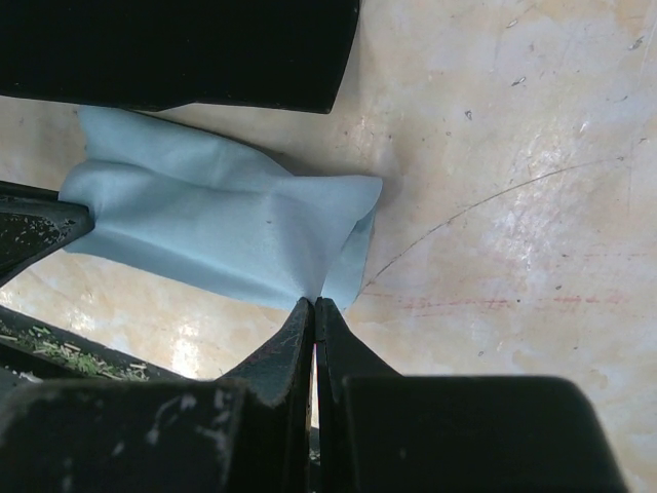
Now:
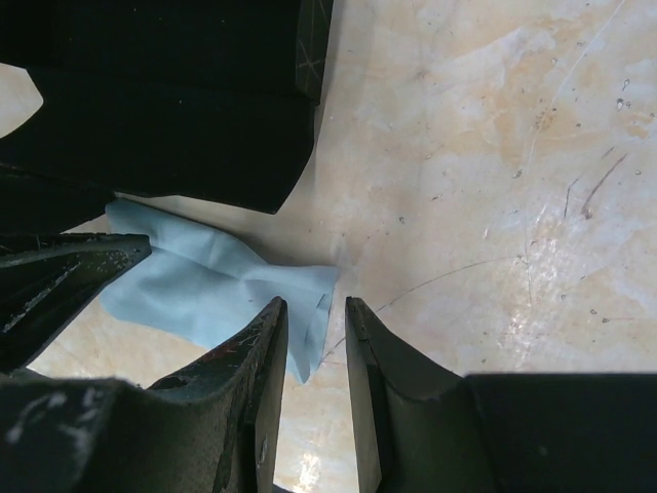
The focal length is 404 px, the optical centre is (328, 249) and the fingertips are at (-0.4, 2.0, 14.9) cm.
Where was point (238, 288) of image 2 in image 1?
[252, 209]
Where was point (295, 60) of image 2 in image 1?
out of view
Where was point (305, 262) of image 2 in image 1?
[339, 172]
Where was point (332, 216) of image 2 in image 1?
[376, 112]
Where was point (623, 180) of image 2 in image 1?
out of view
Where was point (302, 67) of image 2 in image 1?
out of view
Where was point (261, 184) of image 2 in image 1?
[299, 75]
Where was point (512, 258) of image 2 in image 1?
[612, 161]
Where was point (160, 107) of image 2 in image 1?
out of view
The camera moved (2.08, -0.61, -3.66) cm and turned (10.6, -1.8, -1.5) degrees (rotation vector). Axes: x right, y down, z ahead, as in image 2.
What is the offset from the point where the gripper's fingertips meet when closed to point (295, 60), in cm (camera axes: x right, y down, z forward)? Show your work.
Match in image 1: out of view, so can't triangulate
Depth ≈ 14.8 cm
Right of the camera = (x - centre x) * depth / focal length = (295 - 328) * 14.8 / 404 = -1.2 cm
Down from the camera = (y - centre y) * depth / focal length = (60 - 249) * 14.8 / 404 = -6.9 cm
From the fingertips = (right, down, depth) - fingertips = (-1.2, -6.9, 14.8) - (-0.4, 2.0, 14.9) = (-0.8, -8.9, -0.1) cm
Between the fingers? no
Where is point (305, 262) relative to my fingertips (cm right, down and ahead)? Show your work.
Match in image 1: (339, 172)
Lens distortion: small
Corrected for the turn = (339, 172) rotated by (-10.6, 1.8, 1.5) degrees = (352, 248)
Disparity in x = 352 - 305 = 47 px
Pixels from centre = 352 - 328 = 24 px
Depth = (focal length * move right - pixels from centre * move ahead) / disparity = (404 * 2.08 - 24 * (-3.66)) / 47 = (840.32 - (-87.84)) / 47 = 928.16 / 47 = 19.7 cm
Right of the camera = (x - centre x) * depth / focal length = (305 - 328) * 19.7 / 404 = -1.1 cm
Down from the camera = (y - centre y) * depth / focal length = (262 - 249) * 19.7 / 404 = 0.6 cm
From the fingertips = (right, down, depth) - fingertips = (-1.1, 0.6, 19.7) - (-0.4, 2.0, 14.9) = (-0.7, -1.4, 4.8) cm
Between the fingers? no
